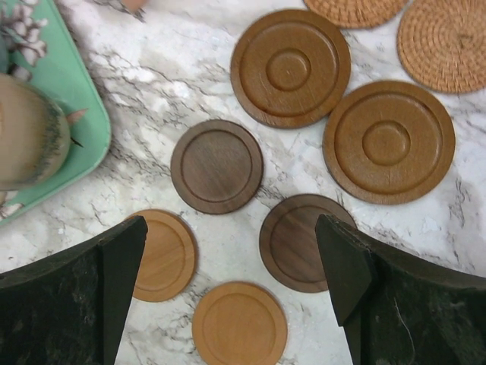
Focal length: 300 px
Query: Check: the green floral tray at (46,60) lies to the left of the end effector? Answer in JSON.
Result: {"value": true}
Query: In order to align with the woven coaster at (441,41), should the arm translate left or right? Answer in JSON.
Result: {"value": "right"}
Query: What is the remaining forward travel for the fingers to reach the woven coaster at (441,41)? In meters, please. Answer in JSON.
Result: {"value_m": 0.177}
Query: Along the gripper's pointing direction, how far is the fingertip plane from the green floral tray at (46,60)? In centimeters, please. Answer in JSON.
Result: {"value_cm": 22.0}
